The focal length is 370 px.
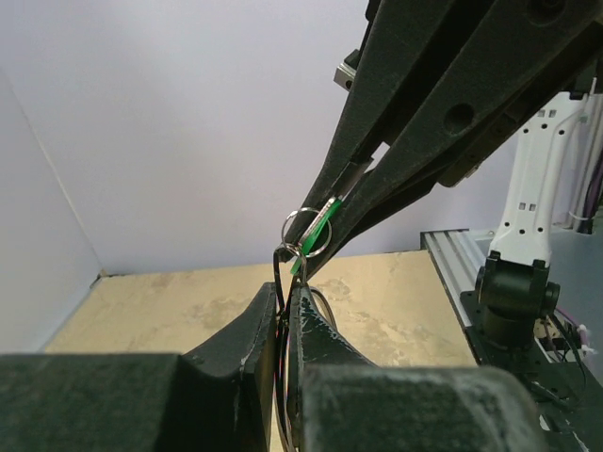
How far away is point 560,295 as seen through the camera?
575 millimetres

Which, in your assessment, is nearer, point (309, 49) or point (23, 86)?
point (309, 49)

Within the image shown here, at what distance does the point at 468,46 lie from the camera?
0.326ft

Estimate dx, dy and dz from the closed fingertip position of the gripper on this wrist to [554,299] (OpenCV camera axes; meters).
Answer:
(0.301, 0.059, 0.280)

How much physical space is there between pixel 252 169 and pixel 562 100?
1.653 feet

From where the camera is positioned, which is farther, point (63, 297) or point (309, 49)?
point (63, 297)

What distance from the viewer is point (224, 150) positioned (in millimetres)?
700

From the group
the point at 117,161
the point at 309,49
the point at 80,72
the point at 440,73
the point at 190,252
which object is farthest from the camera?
the point at 190,252

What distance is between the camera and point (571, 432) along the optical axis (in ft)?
1.320

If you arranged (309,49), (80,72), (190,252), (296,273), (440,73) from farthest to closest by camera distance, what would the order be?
(190,252), (80,72), (309,49), (296,273), (440,73)

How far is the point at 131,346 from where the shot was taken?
0.615m

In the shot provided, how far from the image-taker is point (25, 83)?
66.0 cm

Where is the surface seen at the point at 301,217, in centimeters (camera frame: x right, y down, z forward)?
(-0.2, -0.4, 13.2)

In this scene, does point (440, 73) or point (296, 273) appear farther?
point (296, 273)

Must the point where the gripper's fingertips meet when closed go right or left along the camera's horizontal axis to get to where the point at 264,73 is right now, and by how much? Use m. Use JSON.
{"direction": "left", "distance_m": 0.064}

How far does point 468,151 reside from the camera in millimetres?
147

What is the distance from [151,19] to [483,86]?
0.655m

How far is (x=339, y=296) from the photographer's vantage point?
656 millimetres

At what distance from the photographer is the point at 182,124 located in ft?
2.236

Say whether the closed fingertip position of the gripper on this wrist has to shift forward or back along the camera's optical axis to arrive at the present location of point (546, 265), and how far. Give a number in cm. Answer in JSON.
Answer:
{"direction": "forward", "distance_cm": 27.1}

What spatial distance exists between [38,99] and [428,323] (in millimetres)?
799

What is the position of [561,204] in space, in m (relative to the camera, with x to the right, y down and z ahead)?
(0.504, -0.048, 0.717)

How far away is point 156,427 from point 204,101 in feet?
2.280

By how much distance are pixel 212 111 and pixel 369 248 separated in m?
0.426

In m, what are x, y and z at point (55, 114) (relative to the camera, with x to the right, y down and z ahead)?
(-0.475, -0.217, 0.685)

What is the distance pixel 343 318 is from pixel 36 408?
599 millimetres

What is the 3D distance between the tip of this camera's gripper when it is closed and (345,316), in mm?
483
